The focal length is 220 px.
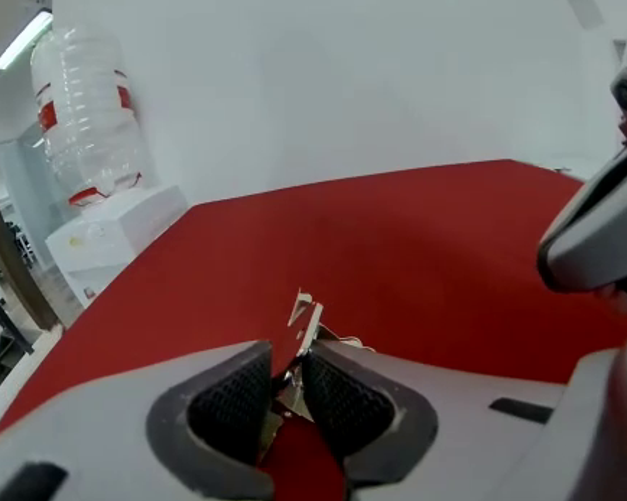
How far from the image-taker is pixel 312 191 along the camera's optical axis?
0.55 metres

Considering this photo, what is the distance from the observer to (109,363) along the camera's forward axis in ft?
0.48

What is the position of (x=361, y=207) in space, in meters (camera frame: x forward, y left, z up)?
(0.408, -0.093, 0.082)

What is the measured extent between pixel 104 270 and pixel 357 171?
0.70 metres

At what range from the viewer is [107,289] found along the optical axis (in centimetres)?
25.2

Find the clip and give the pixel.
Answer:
(305, 316)

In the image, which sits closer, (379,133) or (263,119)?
(263,119)

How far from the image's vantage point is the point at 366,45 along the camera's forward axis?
445 mm

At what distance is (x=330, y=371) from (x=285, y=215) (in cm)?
36.0

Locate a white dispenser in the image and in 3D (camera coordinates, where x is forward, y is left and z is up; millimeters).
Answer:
[119, 231], at (323, 372, 31)

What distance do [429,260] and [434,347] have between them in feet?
0.39

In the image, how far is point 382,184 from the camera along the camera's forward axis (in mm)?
523

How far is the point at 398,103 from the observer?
529 millimetres

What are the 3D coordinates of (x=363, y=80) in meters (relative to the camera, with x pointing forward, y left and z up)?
(0.491, -0.147, 0.456)

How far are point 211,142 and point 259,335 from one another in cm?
55.9

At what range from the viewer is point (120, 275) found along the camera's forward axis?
28.6 centimetres

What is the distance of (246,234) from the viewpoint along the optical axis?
0.36 metres

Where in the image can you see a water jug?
(85, 120)

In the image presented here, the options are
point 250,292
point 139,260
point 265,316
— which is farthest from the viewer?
point 139,260

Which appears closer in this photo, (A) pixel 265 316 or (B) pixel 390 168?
(A) pixel 265 316
